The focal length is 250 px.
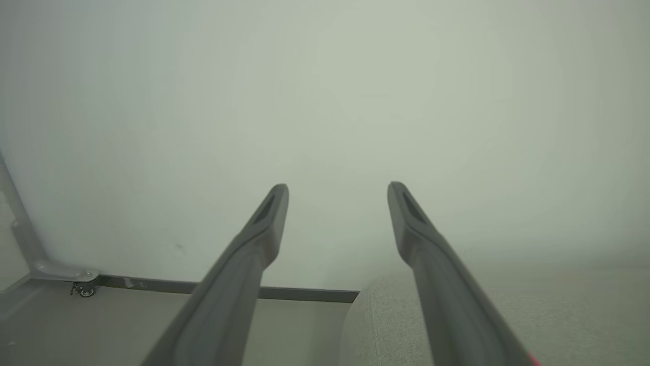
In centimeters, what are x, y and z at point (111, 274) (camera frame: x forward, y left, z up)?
(83.0, 72.7, -24.0)

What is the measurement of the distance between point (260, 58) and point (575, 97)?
683mm

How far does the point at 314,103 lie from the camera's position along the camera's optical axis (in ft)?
1.857

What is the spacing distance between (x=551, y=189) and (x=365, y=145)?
1.585 ft

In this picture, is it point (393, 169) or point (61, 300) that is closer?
point (393, 169)

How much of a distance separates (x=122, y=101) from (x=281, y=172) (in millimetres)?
414

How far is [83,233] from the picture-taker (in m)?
0.763

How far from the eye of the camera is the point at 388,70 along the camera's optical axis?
527mm

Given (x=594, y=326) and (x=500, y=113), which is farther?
(x=500, y=113)

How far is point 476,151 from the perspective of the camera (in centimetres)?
58.7

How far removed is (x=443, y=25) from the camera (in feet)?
1.581

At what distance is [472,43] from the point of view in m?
0.492

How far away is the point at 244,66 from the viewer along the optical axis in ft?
1.778

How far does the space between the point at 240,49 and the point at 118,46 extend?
0.283 metres

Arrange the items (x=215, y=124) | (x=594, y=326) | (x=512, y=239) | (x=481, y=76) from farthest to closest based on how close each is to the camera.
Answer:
(x=512, y=239) → (x=215, y=124) → (x=481, y=76) → (x=594, y=326)

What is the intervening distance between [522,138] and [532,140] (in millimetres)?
23

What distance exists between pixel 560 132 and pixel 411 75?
37.0cm

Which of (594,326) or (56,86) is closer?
(594,326)

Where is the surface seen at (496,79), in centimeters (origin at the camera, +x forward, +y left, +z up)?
(51.7, -35.8, 26.1)

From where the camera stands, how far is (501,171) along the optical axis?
1.984 ft

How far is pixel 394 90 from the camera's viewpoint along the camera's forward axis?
1.779 feet

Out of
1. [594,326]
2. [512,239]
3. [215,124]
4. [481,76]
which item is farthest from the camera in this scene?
[512,239]

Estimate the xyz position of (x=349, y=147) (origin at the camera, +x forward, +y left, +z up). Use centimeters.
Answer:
(60.6, -5.7, 13.4)
